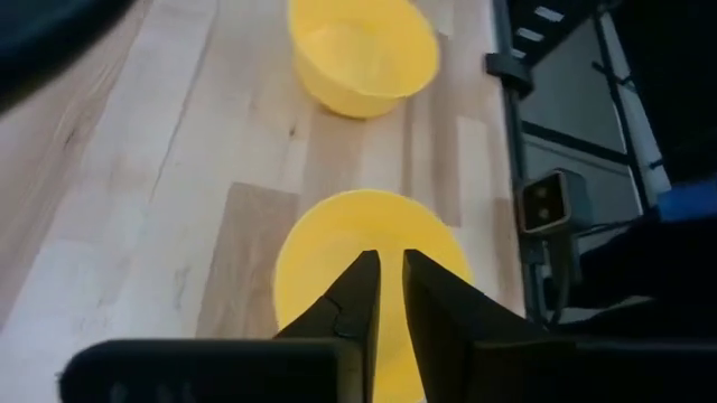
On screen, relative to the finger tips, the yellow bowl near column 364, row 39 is higher.
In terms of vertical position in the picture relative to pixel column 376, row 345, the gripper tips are further up.
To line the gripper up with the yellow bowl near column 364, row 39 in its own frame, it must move 8.4 cm up.
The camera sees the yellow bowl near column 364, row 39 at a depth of 32.1 cm.
